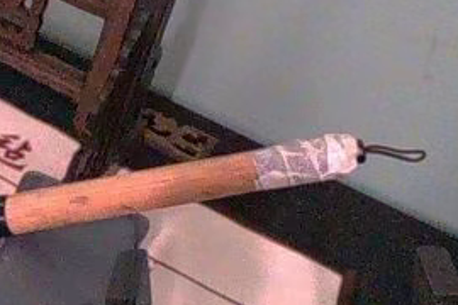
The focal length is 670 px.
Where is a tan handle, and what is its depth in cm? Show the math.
Pixel: (326, 158)
Endpoints: (5, 216), (361, 151)
Apparent size = sqrt((361 - 5)^2 + (216 - 151)^2) = 362 px
Physical size ≈ 11.5 cm
Depth = focal length * physical size / apparent size = 670 * 11.5 / 362 = 21.3 cm
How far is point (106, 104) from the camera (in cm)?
30.9
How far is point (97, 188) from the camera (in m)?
0.21
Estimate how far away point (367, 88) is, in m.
0.43
